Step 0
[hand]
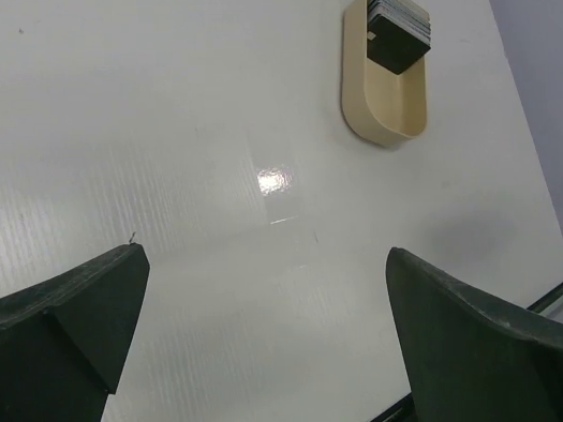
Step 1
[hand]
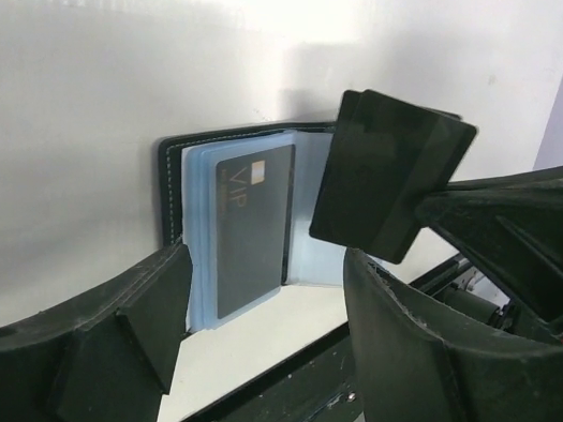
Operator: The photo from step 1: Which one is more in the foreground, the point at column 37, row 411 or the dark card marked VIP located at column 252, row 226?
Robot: The point at column 37, row 411.
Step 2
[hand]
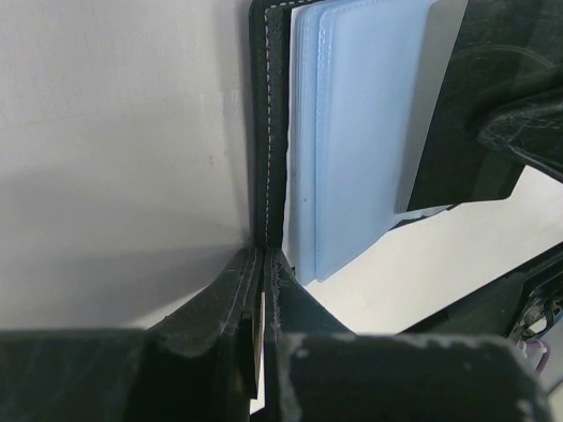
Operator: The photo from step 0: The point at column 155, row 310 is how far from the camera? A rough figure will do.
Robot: Approx. 32 centimeters.
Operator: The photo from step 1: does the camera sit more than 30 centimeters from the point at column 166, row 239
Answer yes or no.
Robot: No.
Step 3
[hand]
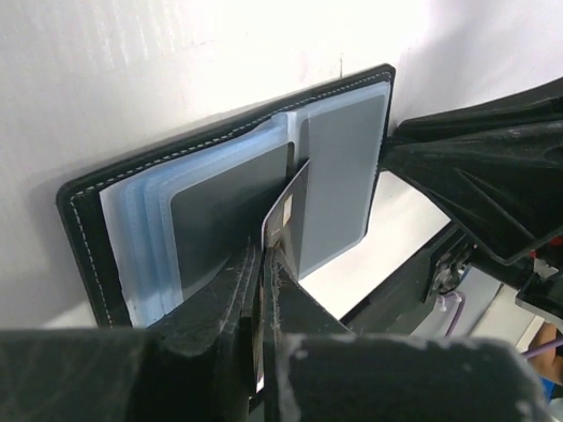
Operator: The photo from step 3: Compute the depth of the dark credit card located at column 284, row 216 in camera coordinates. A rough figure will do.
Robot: Approx. 16 centimeters.
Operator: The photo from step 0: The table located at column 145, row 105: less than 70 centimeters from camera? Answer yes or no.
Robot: Yes.
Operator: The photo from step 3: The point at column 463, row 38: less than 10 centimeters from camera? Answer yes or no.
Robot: No.
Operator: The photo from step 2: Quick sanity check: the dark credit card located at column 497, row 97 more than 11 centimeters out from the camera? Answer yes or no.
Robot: Yes.
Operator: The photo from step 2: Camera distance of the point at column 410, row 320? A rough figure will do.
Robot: Approx. 25 centimeters.
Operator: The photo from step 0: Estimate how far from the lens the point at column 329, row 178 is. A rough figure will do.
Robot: Approx. 45 centimeters.
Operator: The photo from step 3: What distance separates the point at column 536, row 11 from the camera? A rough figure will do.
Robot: Approx. 30 centimeters.
